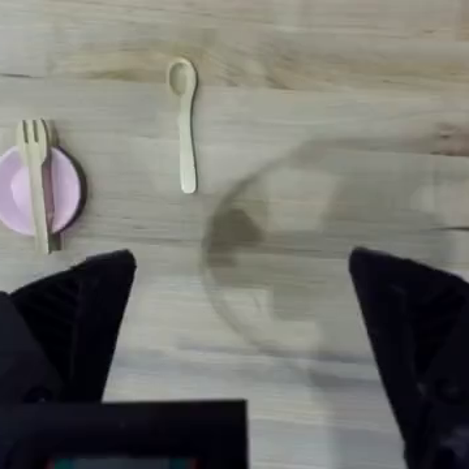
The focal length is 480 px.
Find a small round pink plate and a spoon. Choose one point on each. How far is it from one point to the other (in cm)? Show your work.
Small round pink plate: at (11, 176), depth ≈ 40.8 cm
Spoon: at (181, 69), depth ≈ 39.4 cm
Difference across the image ≈ 17.1 cm
Depth difference = 40.8 - 39.4 = 1.4 cm
Distance = √(difference across the image² + depth difference²) = √(17.1² + 1.4²) = 17.2 cm
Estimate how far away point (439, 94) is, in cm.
38.3
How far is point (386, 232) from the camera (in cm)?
39.5
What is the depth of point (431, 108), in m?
0.384
